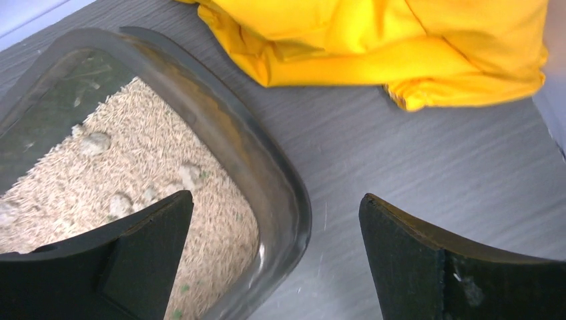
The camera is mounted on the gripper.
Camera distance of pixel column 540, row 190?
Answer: about 28.3 cm
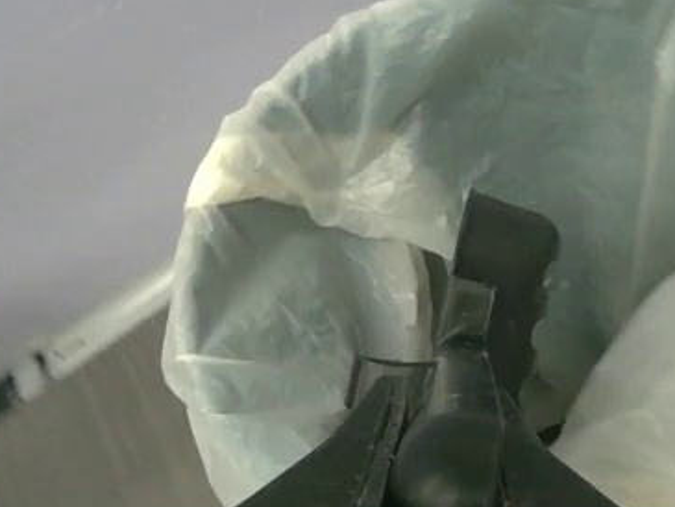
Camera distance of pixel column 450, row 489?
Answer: about 9.4 cm
